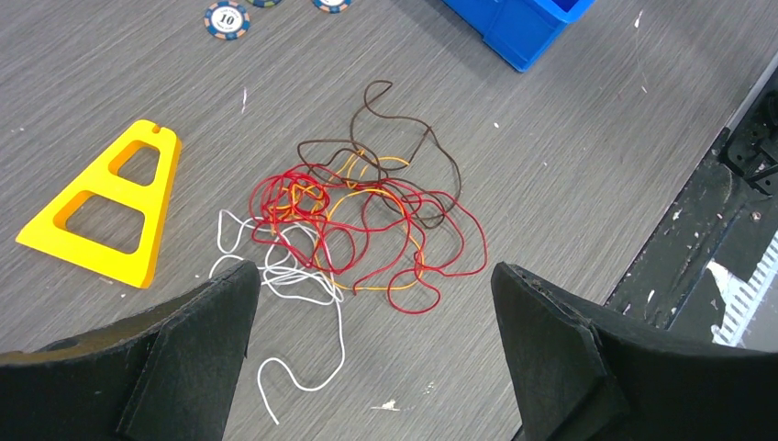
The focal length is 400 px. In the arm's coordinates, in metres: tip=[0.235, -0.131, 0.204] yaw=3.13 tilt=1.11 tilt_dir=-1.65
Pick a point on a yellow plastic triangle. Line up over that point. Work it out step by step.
Yellow plastic triangle: at (44, 234)
Where the gripper would land: (351, 295)
Gap right in the image: about -0.231 m
Gap up in the image: about 0.041 m
Image right, in the arm's axes = (cos(yaw), sin(yaw)) = (cos(3.13), sin(3.13)) = (-1.000, 0.012)
Image up, in the arm's axes = (-sin(yaw), cos(yaw)) = (-0.012, -1.000)
Move = gap right * image right + gap up * image up = -0.231 * (-1.000, 0.012) + 0.041 * (-0.012, -1.000) = (0.231, -0.044) m
Goal = tip + move = (0.235, -0.131) + (0.231, -0.044) = (0.466, -0.175) m
Distance to move = sqrt(0.231^2 + (-0.044)^2) = 0.235 m
Lined up to begin with (within 0.02 m)? 0.235 >= 0.02, so no
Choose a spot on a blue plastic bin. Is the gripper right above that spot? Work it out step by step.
Blue plastic bin: at (519, 25)
Where the gripper would land: (351, 295)
Gap right in the image: about 0.147 m
Gap up in the image: about 0.246 m
Image right, in the arm's axes = (cos(yaw), sin(yaw)) = (cos(3.13), sin(3.13)) = (-1.000, 0.012)
Image up, in the arm's axes = (-sin(yaw), cos(yaw)) = (-0.012, -1.000)
Move = gap right * image right + gap up * image up = 0.147 * (-1.000, 0.012) + 0.246 * (-0.012, -1.000) = (-0.150, -0.244) m
Goal = tip + move = (0.235, -0.131) + (-0.150, -0.244) = (0.085, -0.375) m
Distance to move = sqrt((-0.150)^2 + (-0.244)^2) = 0.286 m
Lined up (within 0.02 m)? 0.286 >= 0.02, so no
